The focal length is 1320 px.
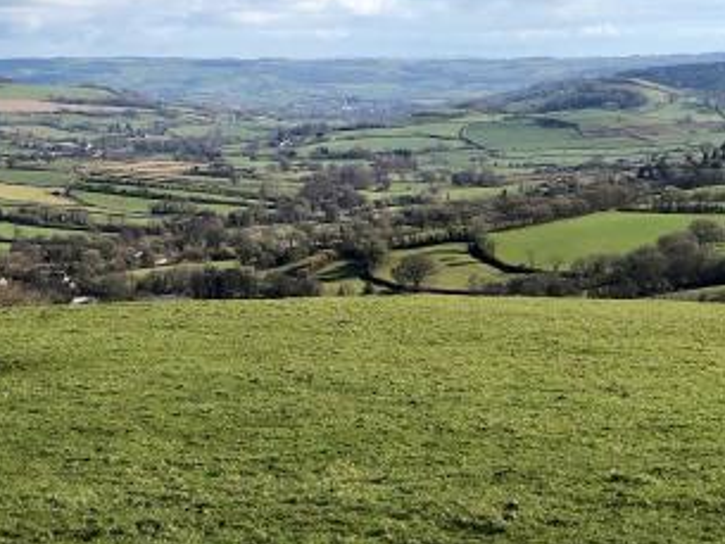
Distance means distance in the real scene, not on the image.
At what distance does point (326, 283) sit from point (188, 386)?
47.2 meters

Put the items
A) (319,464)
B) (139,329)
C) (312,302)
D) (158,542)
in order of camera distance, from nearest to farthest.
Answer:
(158,542), (319,464), (139,329), (312,302)

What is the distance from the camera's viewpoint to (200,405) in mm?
23422

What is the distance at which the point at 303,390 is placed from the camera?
2489cm

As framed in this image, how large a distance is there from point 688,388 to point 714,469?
249 inches

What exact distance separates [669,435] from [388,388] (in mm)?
5844

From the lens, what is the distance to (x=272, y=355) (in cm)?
2889

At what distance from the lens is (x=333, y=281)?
243 feet

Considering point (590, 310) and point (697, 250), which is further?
point (697, 250)

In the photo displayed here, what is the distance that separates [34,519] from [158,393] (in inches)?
310

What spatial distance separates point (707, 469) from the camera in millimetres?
19277

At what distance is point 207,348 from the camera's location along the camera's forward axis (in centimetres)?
2982

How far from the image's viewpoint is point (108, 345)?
30.4 meters

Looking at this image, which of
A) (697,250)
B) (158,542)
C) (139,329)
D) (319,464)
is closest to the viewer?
(158,542)

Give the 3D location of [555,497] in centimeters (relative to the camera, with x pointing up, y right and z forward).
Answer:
(-297, 252, 1777)

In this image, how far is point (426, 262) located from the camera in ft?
250

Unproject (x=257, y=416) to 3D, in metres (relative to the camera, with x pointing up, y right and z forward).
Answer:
(-2.47, -1.79, 22.55)

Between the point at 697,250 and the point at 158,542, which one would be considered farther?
the point at 697,250

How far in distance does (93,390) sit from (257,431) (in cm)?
478

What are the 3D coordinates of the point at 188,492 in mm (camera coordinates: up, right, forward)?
(-2992, -2353, 17876)

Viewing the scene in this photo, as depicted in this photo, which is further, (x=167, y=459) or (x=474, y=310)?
(x=474, y=310)

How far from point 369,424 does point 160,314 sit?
49.6 feet

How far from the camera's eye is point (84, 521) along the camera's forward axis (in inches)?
653
